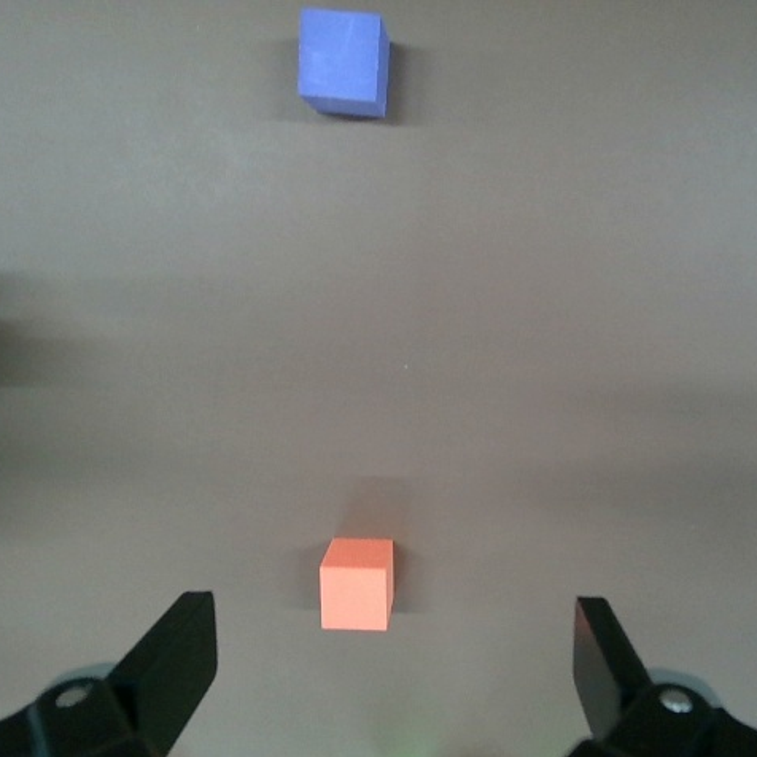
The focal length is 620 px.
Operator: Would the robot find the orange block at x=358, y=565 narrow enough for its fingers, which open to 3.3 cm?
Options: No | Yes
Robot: No
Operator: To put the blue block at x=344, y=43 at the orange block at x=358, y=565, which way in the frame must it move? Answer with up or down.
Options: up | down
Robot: down
